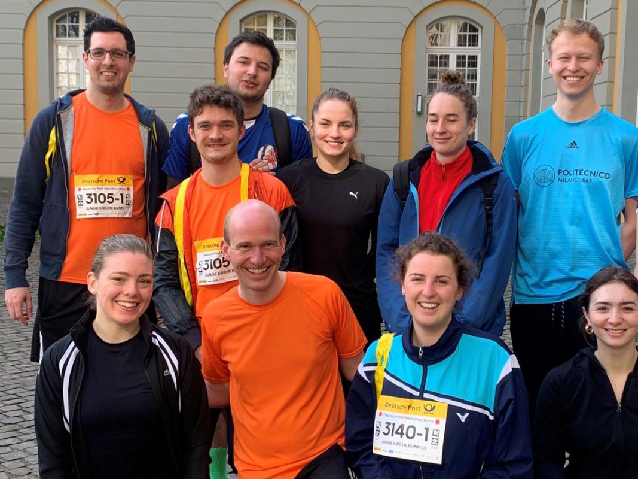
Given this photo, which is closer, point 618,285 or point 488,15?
point 618,285

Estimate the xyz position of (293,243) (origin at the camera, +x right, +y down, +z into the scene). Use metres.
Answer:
(-0.10, 0.02, 3.40)

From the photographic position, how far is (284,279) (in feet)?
9.95

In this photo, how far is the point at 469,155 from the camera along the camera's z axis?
3.29 m

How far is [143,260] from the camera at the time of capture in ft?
9.59

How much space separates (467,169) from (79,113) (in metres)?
1.72

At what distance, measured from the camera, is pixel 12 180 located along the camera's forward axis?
59.2ft

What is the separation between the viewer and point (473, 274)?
9.64 ft

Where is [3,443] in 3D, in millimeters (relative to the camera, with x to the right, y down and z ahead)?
(-1718, 1110, 4485)

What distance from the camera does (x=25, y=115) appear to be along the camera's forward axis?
60.6 feet

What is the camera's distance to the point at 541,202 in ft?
10.8

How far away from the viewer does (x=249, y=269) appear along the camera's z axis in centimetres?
290

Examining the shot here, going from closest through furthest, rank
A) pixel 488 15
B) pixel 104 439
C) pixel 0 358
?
1. pixel 104 439
2. pixel 0 358
3. pixel 488 15

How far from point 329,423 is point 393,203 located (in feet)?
2.98

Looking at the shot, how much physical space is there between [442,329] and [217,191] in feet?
3.60

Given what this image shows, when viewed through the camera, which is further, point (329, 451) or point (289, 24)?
point (289, 24)

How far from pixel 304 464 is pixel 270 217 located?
0.89 metres

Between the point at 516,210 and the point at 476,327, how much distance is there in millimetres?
512

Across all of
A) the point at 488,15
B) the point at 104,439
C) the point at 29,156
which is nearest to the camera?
the point at 104,439

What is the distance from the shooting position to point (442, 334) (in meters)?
2.81

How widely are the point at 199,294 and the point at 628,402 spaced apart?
164cm

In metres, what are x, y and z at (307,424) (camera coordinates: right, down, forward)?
(-0.04, 0.66, 2.95)
